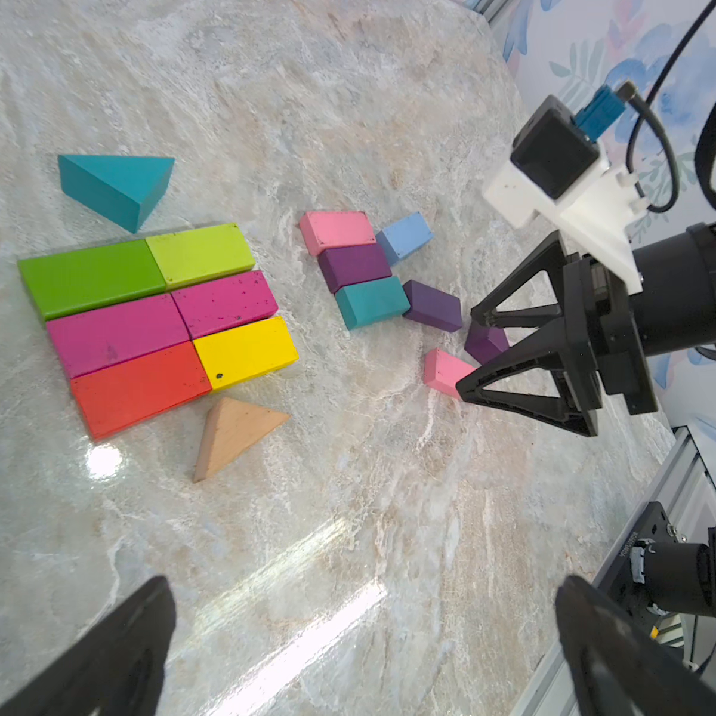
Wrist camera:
How far ahead, along the approach direction, is the pink block at (104,336) from the gripper fingers in mm? Tell me briefly.
Roughly 127 mm ahead of the tips.

In which lateral direction, left or right, does the pink block at (104,336) sit relative to the gripper? Answer in a sentence.
For the pink block at (104,336), it's left.

In the direction the fingers point, how far is the six-block coloured slab at (123,394) ahead of the jaws in mm? Tell me briefly.
About 113 mm.

